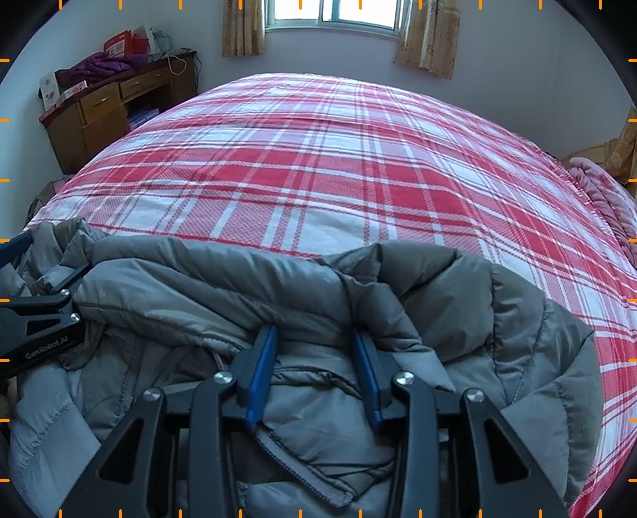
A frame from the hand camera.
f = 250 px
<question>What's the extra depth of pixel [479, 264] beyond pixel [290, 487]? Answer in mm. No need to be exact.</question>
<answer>Pixel [479, 264] is farther by 45 mm.</answer>
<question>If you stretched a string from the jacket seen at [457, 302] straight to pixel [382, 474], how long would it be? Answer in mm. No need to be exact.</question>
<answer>~84 mm</answer>
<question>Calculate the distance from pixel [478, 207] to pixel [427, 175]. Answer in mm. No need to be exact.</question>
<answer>Looks like 59 mm.</answer>
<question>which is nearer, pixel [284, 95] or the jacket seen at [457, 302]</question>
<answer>It's the jacket seen at [457, 302].</answer>
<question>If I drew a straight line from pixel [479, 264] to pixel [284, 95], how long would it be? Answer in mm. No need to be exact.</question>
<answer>Roughly 433 mm in a straight line.</answer>
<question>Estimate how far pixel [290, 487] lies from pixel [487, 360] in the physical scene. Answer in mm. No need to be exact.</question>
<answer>Roughly 105 mm.</answer>
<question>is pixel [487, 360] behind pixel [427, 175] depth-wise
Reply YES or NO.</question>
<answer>NO.</answer>
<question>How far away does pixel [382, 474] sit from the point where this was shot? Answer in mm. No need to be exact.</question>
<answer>It's roughly 65 mm from the lens.</answer>
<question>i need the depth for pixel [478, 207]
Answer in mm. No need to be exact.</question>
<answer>186 mm or so.</answer>
